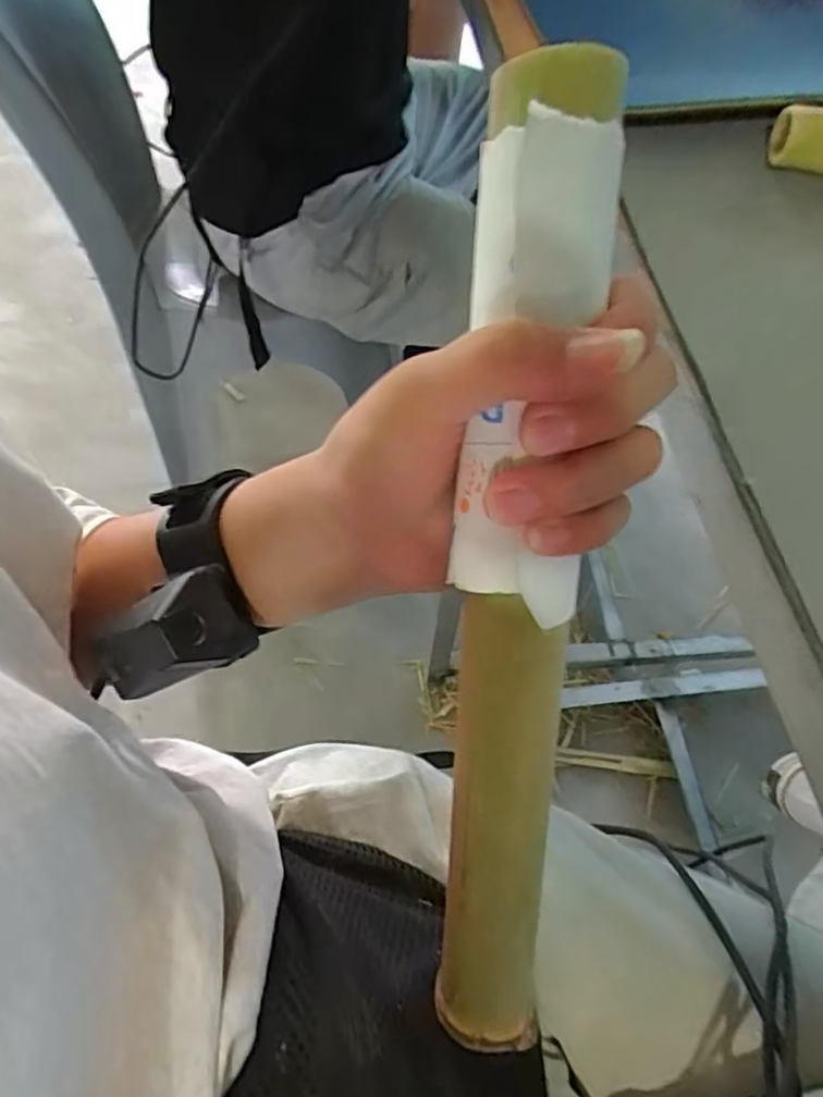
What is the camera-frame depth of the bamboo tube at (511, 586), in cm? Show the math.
Opposite edges: (562, 44), (486, 1051)
True size parallel to the image plane ≈ 32.1 cm
Apparent size = √((562 - 486)² + (1051 - 44)²) = 1010 px
Focal length ≈ 670 px
Distance from the camera = focal length · true size / apparent size = 670 · 32.1 / 1010 = 21.3 cm
